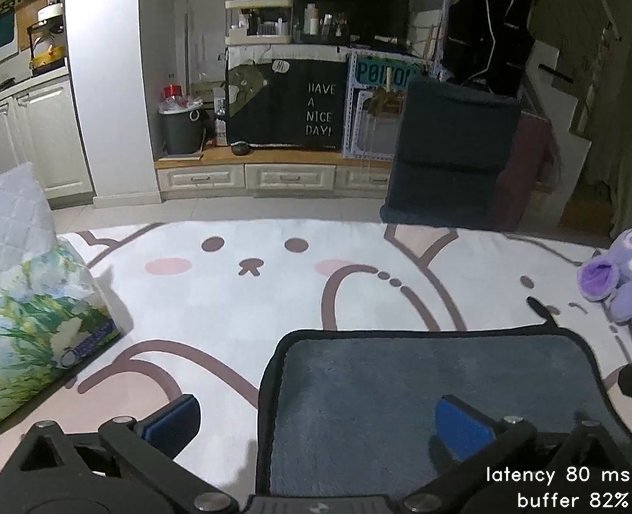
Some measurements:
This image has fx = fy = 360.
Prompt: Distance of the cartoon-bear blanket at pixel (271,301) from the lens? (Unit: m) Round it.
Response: about 0.3 metres

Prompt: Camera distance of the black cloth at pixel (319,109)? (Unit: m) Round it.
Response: about 1.8 metres

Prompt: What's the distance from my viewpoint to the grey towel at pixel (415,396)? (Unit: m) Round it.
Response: about 0.2 metres

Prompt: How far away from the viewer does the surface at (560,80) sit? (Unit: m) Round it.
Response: about 1.5 metres

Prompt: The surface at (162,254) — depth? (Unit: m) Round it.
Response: about 0.4 metres

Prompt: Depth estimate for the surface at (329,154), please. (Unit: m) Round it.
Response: about 1.9 metres

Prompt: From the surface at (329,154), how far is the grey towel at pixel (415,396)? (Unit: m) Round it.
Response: about 1.8 metres

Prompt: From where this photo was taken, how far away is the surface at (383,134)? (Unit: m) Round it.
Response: about 1.8 metres

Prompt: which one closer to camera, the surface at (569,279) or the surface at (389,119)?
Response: the surface at (569,279)

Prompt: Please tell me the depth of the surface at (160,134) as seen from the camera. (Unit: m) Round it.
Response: about 1.8 metres

